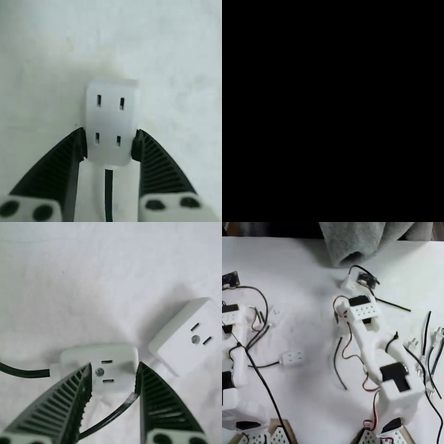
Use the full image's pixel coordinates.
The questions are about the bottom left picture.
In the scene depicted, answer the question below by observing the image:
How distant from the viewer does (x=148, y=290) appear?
140 mm

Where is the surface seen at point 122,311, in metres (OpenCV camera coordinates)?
(0.008, -0.015, 0.140)

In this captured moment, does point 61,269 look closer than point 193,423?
No

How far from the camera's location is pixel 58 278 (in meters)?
0.132

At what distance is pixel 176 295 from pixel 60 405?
0.331 feet

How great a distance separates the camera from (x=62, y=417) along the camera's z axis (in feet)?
0.274

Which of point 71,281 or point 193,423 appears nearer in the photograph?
point 193,423

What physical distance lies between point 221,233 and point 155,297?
5.9 cm

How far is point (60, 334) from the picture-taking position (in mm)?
137

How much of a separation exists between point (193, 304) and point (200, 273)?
2.4cm

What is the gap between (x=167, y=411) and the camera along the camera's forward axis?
0.085 m

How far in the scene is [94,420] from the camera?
14.8 centimetres

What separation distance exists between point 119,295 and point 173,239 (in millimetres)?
49

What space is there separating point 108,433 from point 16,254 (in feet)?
0.442

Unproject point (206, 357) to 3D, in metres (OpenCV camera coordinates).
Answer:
(0.057, 0.015, 0.131)

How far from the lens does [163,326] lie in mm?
144

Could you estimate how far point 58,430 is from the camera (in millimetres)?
78

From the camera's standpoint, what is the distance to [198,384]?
153mm

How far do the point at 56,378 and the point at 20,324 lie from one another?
4.2 centimetres

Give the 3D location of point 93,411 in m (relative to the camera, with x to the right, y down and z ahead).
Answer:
(-0.012, 0.054, 0.147)

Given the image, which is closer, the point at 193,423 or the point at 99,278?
the point at 193,423
